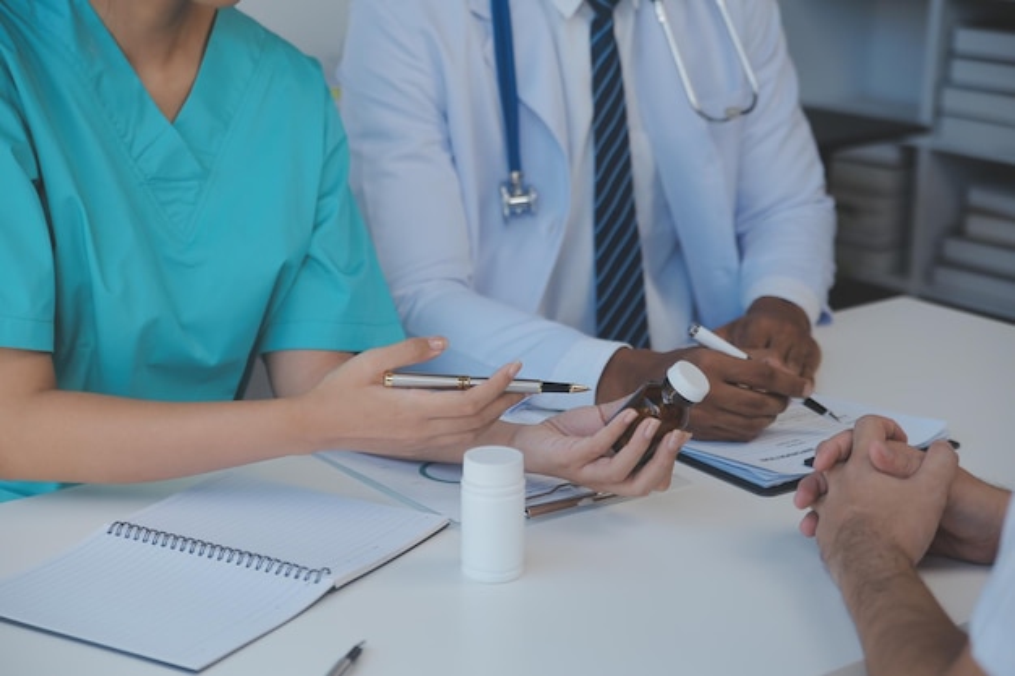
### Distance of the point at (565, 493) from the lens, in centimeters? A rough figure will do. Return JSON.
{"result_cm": 145}

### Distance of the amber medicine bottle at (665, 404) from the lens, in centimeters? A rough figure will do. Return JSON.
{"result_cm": 142}

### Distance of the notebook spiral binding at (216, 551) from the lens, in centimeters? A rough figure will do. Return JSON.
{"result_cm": 135}

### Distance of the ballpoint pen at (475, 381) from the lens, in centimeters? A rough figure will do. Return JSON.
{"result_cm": 142}

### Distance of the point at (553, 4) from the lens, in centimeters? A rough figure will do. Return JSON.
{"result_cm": 183}

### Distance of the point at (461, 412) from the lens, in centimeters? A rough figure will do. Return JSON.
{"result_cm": 141}

